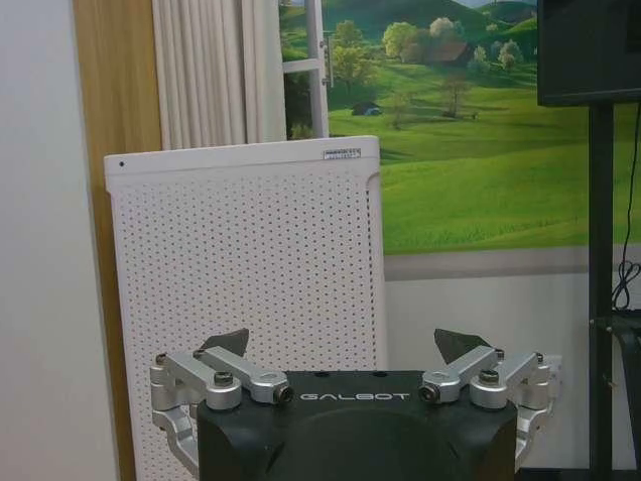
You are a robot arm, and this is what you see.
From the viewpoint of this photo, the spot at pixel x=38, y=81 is 839 millimeters away.
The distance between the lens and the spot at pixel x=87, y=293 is 858 millimeters.
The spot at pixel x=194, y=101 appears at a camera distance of 1152 millimeters.
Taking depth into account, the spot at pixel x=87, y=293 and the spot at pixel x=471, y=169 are 1086 millimeters apart.
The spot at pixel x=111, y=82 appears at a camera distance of 946 millimeters.
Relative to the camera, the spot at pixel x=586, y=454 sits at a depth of 1235 millimeters.
